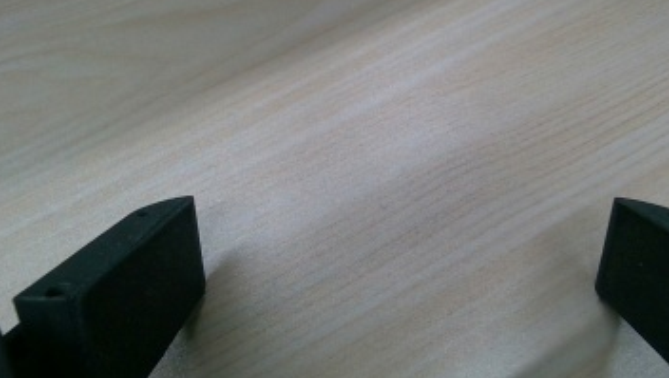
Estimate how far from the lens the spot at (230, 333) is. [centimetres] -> 12.8
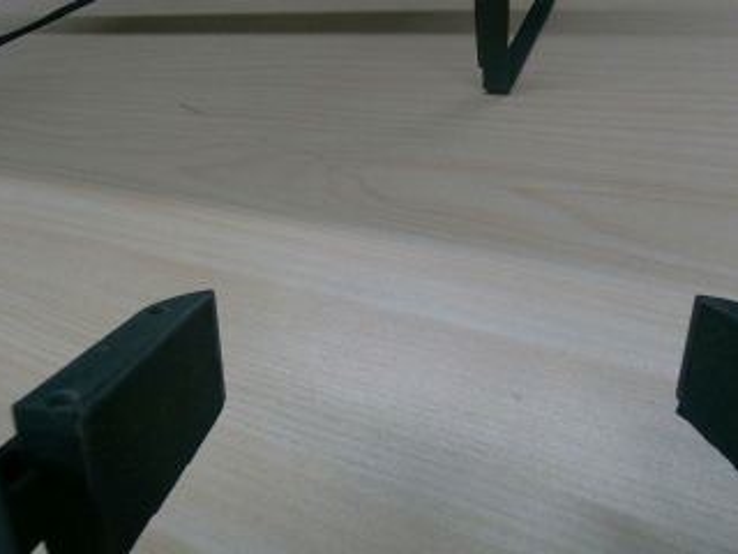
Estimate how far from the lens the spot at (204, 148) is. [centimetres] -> 27.6
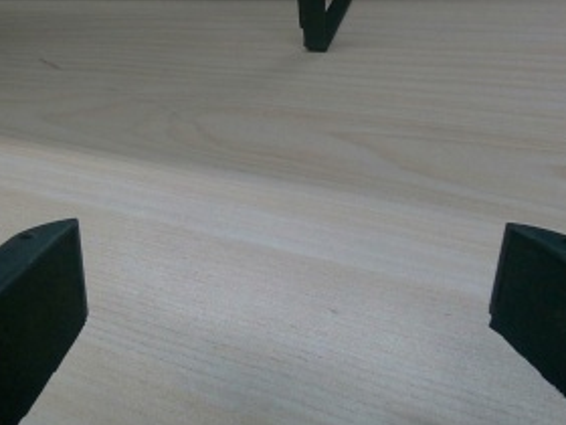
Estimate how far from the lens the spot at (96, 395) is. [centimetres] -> 13.7
